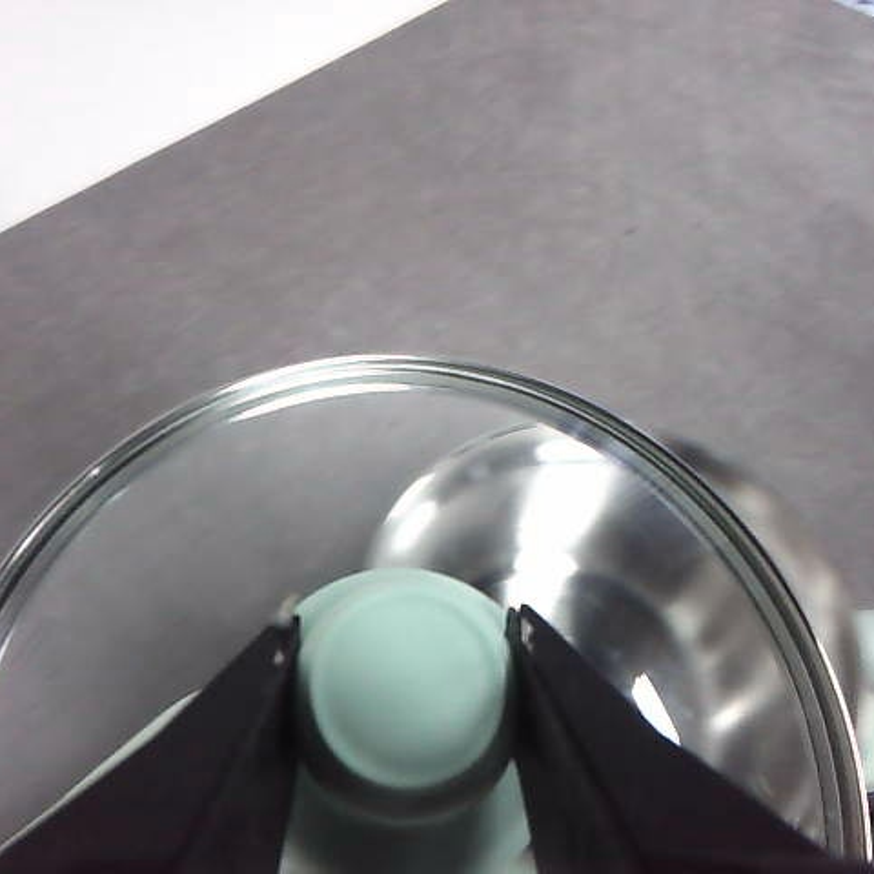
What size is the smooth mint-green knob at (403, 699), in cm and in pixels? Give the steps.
Actual size: about 3.1 cm
Endpoints: (403, 569), (403, 818)
Apparent size = 818 - 569 = 249 px
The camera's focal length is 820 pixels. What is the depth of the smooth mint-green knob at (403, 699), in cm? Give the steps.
Depth = focal length * actual size / apparent size = 820 * 3.1 / 249 = 10.2 cm
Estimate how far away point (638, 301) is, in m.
0.531
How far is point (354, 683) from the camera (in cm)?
10.4
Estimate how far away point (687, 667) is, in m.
0.157
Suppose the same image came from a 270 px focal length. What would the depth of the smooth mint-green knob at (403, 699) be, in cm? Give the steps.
Depth = focal length * actual size / apparent size = 270 * 3.1 / 249 = 3.4 cm
